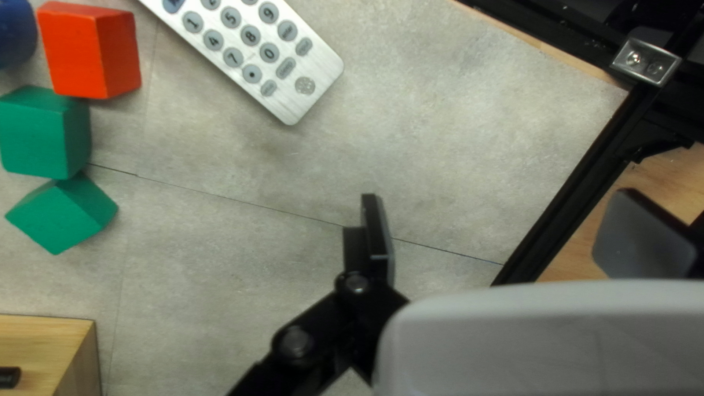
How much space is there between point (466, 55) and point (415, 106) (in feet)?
0.138

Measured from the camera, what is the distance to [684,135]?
0.780 ft

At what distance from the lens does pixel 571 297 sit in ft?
0.260

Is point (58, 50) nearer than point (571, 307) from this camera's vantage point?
No

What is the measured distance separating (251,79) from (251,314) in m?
0.206

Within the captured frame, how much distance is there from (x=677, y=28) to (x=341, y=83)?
20.1 cm

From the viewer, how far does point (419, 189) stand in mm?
287

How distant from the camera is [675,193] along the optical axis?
31.7 cm

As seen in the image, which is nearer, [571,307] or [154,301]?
[571,307]

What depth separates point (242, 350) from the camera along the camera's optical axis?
35.7 cm

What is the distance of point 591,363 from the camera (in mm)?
66

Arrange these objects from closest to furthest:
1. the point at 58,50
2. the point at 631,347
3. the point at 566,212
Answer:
the point at 631,347 → the point at 58,50 → the point at 566,212

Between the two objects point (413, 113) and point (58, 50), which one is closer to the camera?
point (58, 50)

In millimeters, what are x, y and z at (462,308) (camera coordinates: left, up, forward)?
(-23, -22, 79)

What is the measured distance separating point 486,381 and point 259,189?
22.6cm

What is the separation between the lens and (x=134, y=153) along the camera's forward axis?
0.248 meters

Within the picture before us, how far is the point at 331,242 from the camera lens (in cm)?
30.3

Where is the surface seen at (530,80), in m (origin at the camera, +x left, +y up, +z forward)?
(-0.116, 0.077, 0.251)

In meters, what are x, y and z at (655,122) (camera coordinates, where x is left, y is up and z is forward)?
(-0.192, 0.049, 0.248)

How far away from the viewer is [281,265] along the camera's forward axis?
0.310 m

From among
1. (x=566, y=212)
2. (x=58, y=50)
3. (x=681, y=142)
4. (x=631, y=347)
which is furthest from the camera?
(x=566, y=212)

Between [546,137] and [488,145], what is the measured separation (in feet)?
0.137

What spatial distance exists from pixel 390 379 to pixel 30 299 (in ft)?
1.116
